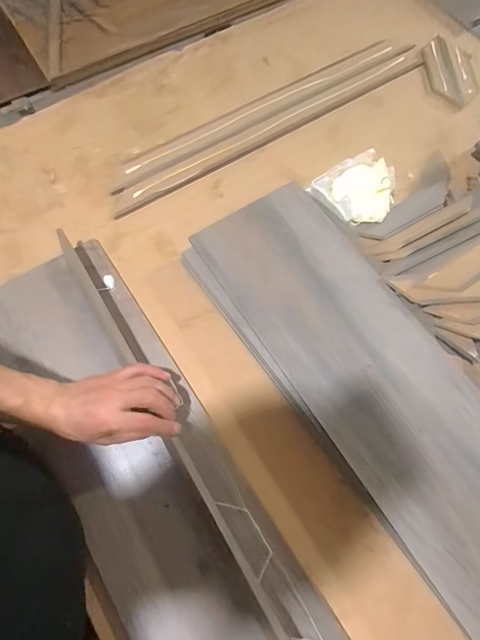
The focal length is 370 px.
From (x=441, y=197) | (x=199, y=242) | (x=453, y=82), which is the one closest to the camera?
(x=199, y=242)

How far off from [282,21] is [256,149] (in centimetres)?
30.3

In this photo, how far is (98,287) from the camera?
0.54 meters

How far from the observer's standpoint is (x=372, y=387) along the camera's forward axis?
470 mm

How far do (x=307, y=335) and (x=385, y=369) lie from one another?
0.11 m

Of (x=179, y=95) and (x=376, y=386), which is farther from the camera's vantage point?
(x=179, y=95)

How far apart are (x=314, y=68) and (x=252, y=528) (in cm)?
77.7

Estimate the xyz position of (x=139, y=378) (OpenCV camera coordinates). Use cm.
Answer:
(-11.7, 6.8, 43.0)

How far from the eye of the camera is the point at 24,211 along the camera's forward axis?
0.59 meters

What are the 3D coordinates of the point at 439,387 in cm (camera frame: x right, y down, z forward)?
(24.9, 8.4, 46.0)

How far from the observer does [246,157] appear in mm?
642

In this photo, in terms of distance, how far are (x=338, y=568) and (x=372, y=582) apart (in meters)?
0.04

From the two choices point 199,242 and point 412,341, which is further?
point 199,242

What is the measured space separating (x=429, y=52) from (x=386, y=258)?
457mm

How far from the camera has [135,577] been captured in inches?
16.70

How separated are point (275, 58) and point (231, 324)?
559mm

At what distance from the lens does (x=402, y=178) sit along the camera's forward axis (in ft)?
2.07

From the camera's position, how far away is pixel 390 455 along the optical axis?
451 mm

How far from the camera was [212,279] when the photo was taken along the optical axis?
535mm

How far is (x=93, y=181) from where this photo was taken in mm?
622

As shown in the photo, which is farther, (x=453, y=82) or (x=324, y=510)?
(x=453, y=82)

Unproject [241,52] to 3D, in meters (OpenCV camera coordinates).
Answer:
(0.004, -0.522, 0.722)

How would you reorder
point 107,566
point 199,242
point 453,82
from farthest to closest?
point 453,82
point 199,242
point 107,566
